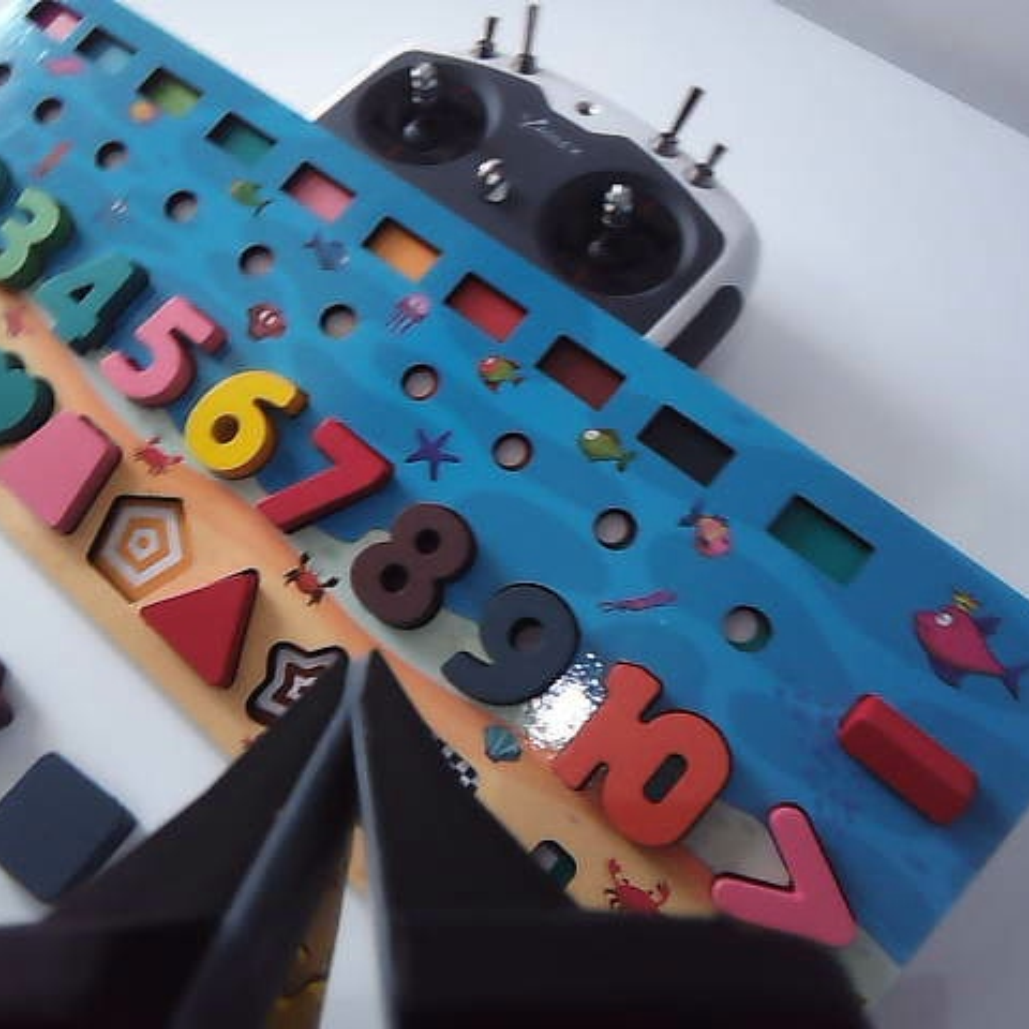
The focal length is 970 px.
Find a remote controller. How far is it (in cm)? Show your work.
Pixel: (597, 194)
Endpoints: (423, 49), (753, 265)
Size in the image = √((753 − 423)² + (265 − 49)²) = 394 px
True size ≈ 15.2 cm
Depth = focal length × true size / size in the image = 970 × 15.2 / 394 = 37.4 cm
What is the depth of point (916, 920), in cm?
24.5
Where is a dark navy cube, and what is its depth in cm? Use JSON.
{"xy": [52, 830], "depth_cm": 27.6}
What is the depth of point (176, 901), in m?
0.08
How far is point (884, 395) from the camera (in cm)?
37.6
